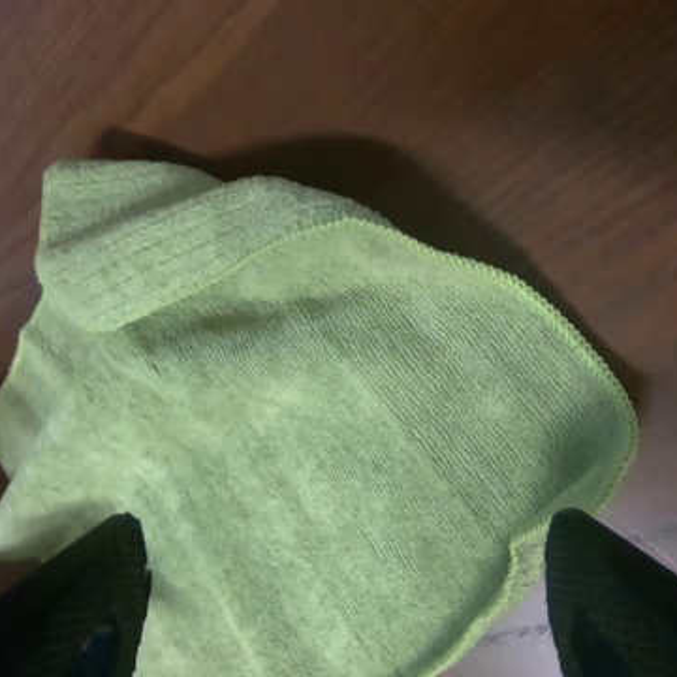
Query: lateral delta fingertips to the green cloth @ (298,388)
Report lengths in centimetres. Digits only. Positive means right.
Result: -1.6
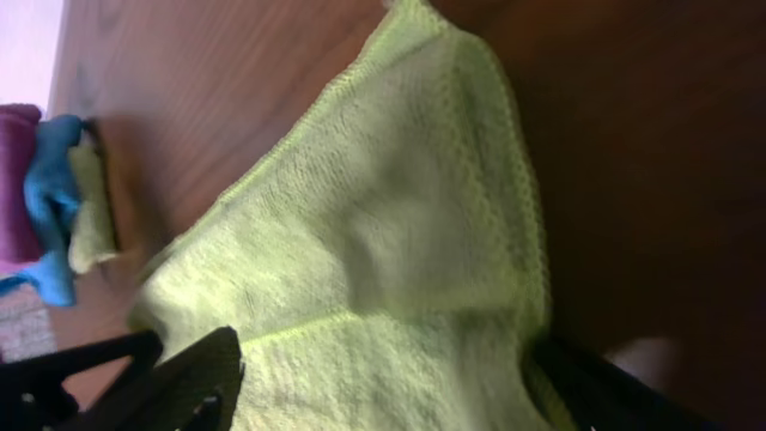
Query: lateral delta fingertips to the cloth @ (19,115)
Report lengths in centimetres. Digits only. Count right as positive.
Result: -31.8
